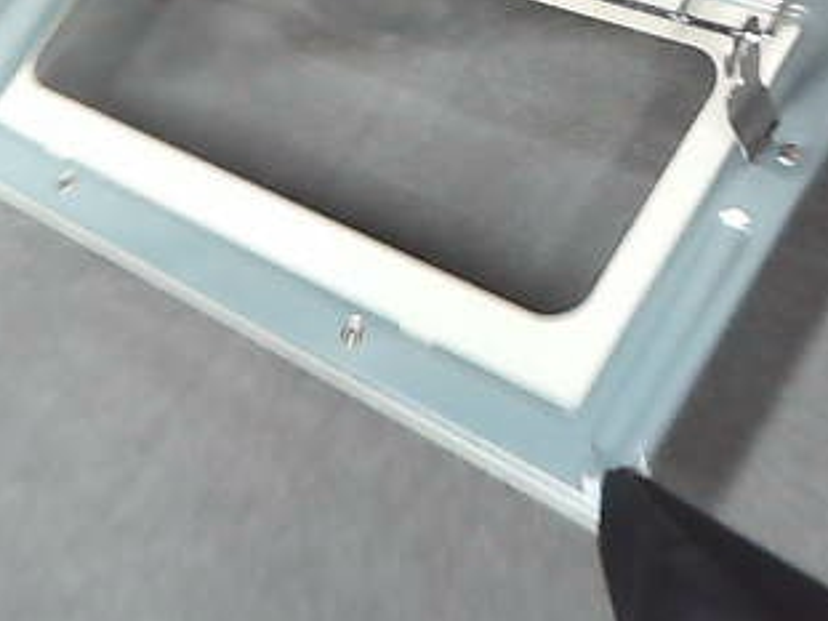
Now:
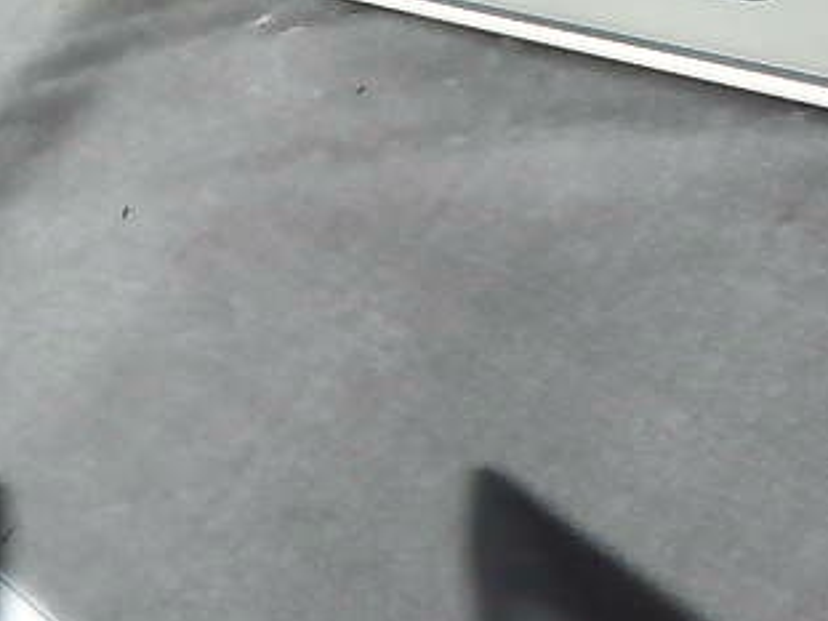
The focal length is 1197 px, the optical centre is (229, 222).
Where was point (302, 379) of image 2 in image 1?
[216, 337]
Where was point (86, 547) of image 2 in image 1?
out of view
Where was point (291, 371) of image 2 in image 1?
[203, 327]
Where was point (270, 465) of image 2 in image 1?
[182, 441]
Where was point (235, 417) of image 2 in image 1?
[141, 382]
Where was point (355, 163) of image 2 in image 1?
[271, 68]
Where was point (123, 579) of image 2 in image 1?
[21, 578]
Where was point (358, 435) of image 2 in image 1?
[281, 406]
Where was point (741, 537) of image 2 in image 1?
hidden
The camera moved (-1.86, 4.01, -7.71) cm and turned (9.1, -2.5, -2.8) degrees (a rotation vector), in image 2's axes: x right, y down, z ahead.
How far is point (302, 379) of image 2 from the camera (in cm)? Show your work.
In image 1: (216, 337)
Lens distortion: small
Corrected for the turn = (216, 337) rotated by (-9.1, 2.5, 2.8) degrees = (258, 534)
Shift in y = 534 - 379 = 155 px
Pixels from centre = 534 - 222 = 312 px
Depth = (focal length * move down - pixels from centre * move ahead) / shift = (1197 * 4.01 - 312 * (-7.71)) / 155 = (4799.97 - (-2405.52)) / 155 = 7205.49 / 155 = 46.5 cm
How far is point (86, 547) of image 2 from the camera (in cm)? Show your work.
In image 1: out of view, so can't triangulate
Estimated depth: about 46.3 cm
